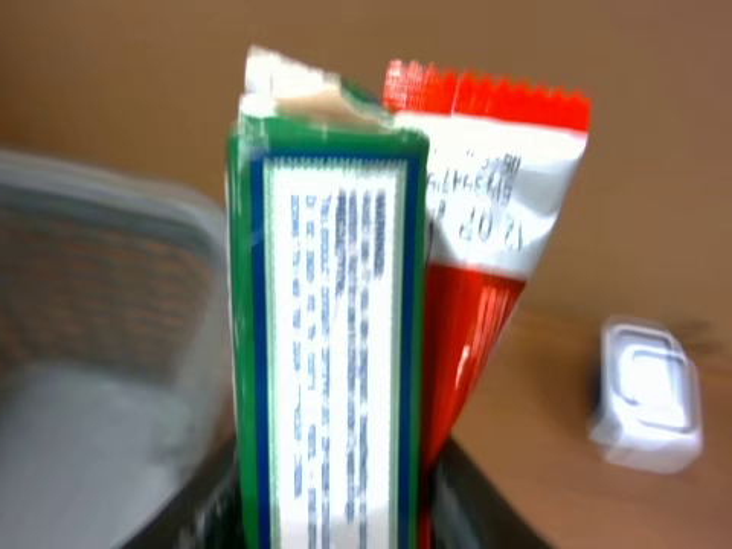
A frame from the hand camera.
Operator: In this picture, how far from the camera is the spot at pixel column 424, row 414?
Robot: About 77 millimetres
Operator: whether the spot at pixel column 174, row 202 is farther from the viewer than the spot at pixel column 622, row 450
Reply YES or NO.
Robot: NO
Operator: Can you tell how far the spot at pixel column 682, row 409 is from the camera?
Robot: About 552 millimetres
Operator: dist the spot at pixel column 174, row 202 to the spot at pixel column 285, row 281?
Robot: About 301 millimetres
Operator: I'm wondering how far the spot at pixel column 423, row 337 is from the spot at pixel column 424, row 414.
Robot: About 15 millimetres
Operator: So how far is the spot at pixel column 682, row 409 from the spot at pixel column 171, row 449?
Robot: About 542 millimetres
